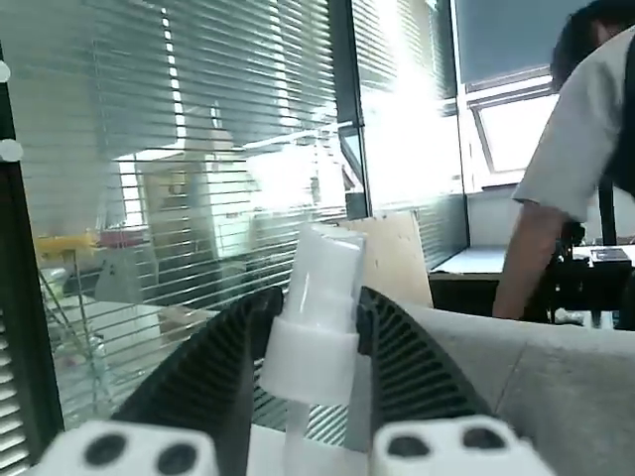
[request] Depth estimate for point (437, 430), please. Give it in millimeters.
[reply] 77 mm.
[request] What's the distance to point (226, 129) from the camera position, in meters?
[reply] 1.062 m.
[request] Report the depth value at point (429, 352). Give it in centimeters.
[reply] 10.2 cm.
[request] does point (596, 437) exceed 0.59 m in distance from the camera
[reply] No.
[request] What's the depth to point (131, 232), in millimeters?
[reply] 841 mm.
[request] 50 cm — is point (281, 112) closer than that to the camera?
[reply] No.
